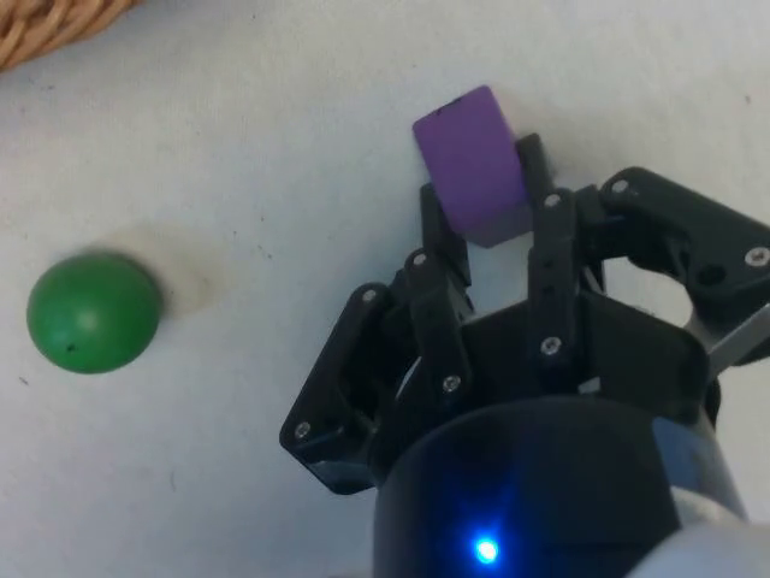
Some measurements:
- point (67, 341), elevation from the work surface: 1.6 inches.
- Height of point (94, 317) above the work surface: 1.4 inches.
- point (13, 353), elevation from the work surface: 0.0 inches.
